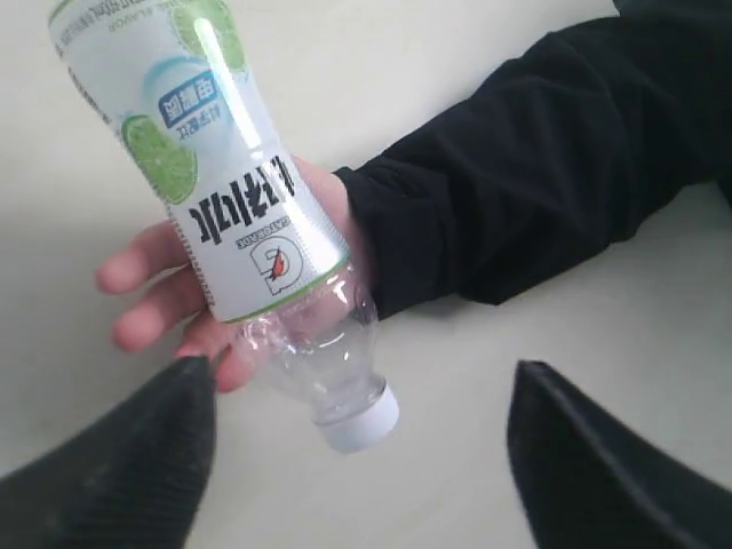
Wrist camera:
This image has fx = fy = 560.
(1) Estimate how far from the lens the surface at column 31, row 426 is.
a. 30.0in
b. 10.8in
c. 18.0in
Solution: b
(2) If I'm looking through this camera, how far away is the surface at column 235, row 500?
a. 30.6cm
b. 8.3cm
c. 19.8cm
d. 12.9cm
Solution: a
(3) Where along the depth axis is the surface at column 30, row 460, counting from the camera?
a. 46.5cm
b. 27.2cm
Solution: b
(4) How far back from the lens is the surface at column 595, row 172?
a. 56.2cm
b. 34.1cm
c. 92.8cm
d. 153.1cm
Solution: b
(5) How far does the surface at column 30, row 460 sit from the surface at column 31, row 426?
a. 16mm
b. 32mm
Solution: a
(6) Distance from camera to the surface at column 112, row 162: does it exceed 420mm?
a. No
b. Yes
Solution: a
